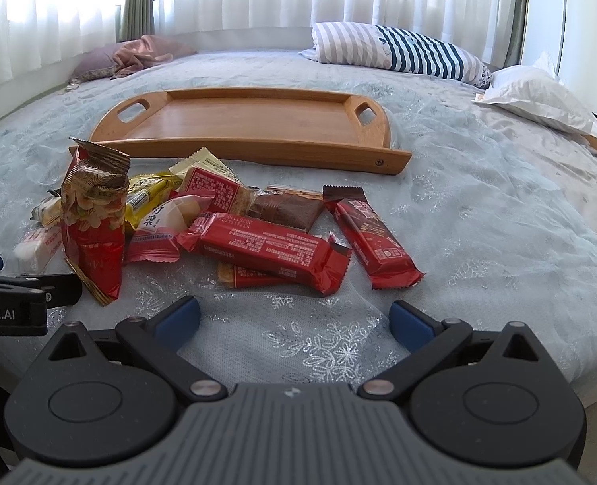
How much is the distance from the brown packet located at <287, 211> to the striped pillow located at <396, 52>, in cm? Roughly is fine. Return JSON. -> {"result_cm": 124}
For my depth test, please say which of the striped pillow located at <396, 52> and the brown packet located at <287, 211> is the farther object. Return JSON. -> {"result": "striped pillow"}
Point <425, 39> or point <134, 87>, which one's closer? Return JSON. -> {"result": "point <134, 87>"}
What depth would a depth sensor at the camera report for point <278, 60>, in cm? Roughly is fine. Return JSON. -> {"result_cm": 103}
Tell me which of point <397, 283> and point <469, 158> is more distant from the lens. Return JSON. -> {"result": "point <469, 158>"}
